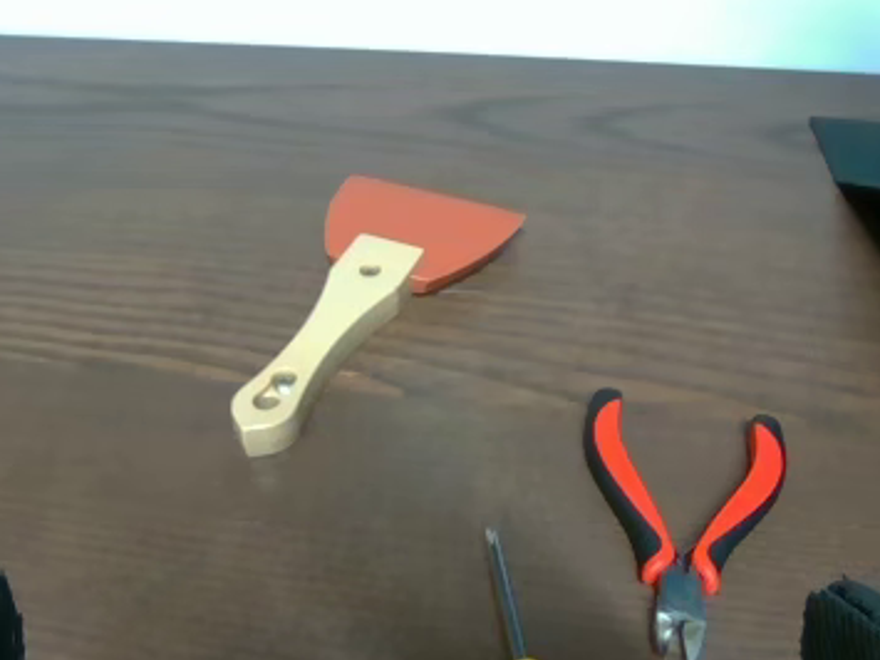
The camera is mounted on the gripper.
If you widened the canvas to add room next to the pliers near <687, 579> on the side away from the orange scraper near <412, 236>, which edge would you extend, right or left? right
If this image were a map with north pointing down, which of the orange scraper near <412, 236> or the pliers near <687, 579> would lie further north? the pliers
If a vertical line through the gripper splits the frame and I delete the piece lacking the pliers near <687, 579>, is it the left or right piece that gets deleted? left
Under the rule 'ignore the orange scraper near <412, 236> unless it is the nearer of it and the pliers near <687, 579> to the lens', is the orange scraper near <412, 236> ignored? yes
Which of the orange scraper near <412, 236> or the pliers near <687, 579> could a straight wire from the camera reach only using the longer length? the orange scraper
